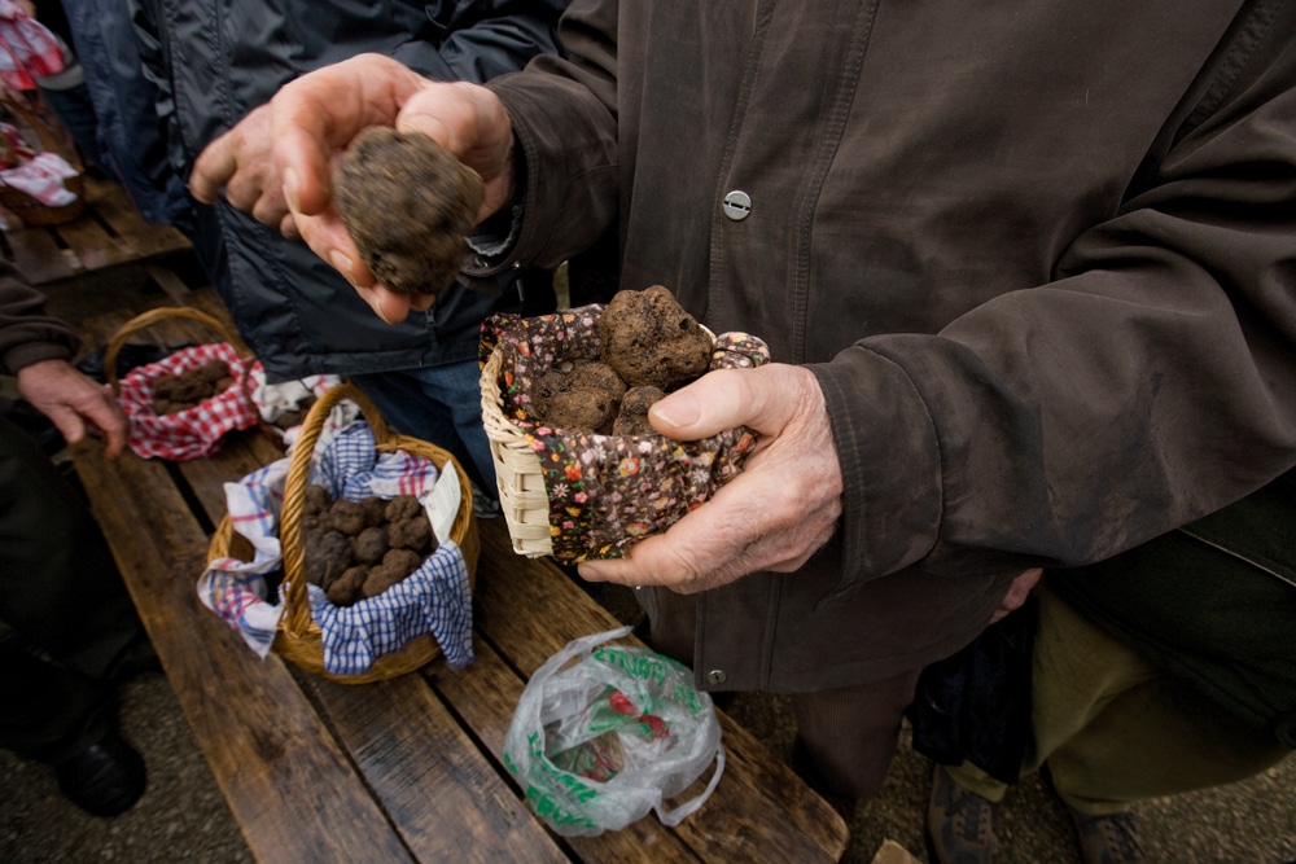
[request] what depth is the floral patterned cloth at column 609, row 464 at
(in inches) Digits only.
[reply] 16.6
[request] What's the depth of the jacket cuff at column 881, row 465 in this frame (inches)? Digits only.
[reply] 15.5
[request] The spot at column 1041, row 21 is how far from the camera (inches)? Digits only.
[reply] 16.0
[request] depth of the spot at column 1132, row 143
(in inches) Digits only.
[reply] 16.4
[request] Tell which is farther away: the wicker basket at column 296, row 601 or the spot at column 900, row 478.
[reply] wicker basket at column 296, row 601
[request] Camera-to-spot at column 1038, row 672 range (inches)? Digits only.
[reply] 28.8
